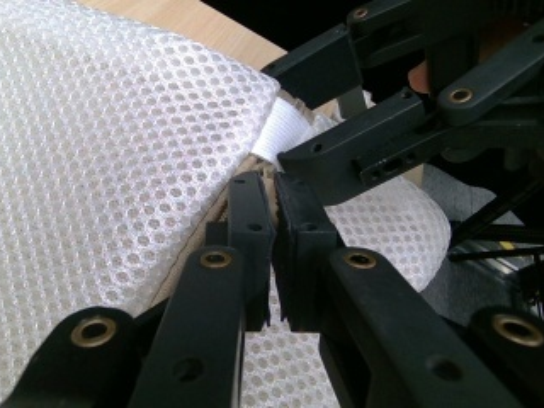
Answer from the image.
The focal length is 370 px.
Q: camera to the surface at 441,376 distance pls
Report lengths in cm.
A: About 5.1 cm from the camera.
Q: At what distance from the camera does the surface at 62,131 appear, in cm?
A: Its depth is about 12.3 cm.
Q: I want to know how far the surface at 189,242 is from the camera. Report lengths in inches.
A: Its depth is about 4.3 in.
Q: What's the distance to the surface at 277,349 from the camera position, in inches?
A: Looks like 4.7 in.
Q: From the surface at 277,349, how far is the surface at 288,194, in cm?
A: About 5.6 cm.
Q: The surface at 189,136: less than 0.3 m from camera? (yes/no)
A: yes
